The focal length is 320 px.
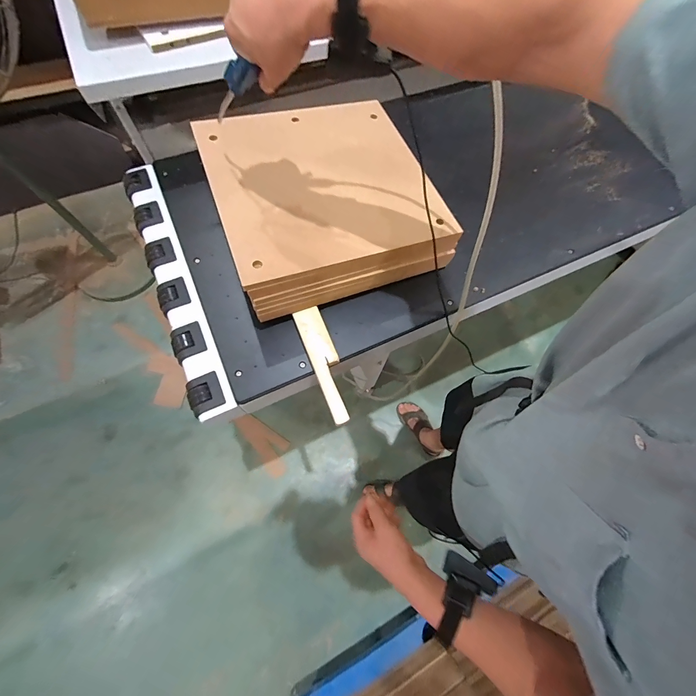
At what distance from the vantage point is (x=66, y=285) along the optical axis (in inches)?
59.42

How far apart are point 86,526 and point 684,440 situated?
1.671m

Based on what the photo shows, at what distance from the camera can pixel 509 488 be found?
0.383 m

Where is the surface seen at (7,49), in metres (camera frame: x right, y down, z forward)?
(-0.869, -0.761, 0.814)

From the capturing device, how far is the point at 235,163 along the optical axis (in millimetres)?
543

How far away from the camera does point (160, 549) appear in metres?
1.196

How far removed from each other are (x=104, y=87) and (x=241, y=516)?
127.5cm

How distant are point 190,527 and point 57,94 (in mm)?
2009

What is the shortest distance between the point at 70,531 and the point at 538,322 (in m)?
2.231

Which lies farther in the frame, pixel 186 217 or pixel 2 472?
pixel 2 472

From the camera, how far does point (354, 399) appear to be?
137.1cm

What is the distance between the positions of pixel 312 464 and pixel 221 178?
1.097 metres

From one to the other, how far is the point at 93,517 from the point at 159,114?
1.396 m

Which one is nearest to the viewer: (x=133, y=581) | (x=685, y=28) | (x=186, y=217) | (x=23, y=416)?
(x=685, y=28)

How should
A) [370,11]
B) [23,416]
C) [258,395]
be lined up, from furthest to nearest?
1. [23,416]
2. [258,395]
3. [370,11]

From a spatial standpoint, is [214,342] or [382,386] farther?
[382,386]

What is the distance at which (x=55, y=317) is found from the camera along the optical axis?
1474 mm

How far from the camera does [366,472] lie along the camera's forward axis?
130.8 cm

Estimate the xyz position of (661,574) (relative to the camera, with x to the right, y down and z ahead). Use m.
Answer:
(0.182, 0.131, 0.185)

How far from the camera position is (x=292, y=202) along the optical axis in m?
0.525

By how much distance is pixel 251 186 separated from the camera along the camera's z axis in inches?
20.68

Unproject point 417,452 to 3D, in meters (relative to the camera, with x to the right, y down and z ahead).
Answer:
(0.291, 0.436, 1.326)

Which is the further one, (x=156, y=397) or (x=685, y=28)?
(x=156, y=397)
